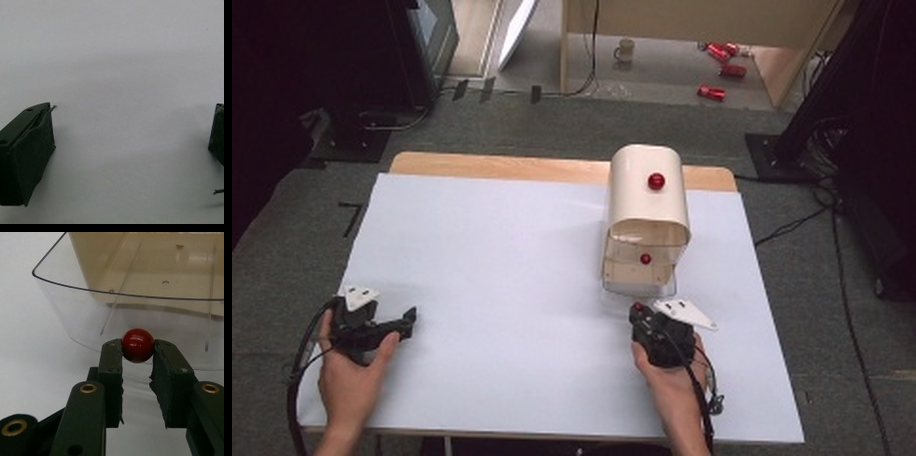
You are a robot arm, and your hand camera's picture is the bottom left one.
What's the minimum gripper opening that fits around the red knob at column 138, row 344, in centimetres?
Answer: 1.5
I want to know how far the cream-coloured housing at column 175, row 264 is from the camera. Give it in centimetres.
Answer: 22.0
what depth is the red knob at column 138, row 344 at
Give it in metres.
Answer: 0.096
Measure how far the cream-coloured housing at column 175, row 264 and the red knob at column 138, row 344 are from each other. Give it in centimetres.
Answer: 16.0
